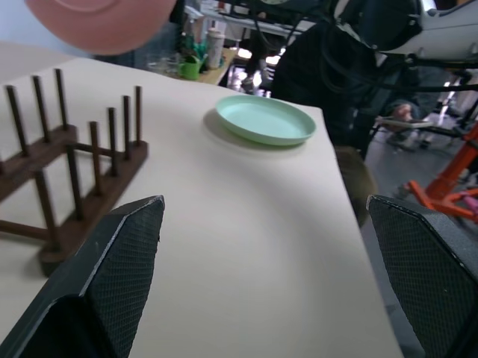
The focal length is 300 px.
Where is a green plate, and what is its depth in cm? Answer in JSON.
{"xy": [266, 119], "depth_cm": 59.9}
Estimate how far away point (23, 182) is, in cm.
31.3
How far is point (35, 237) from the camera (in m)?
0.252
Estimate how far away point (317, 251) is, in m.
0.311
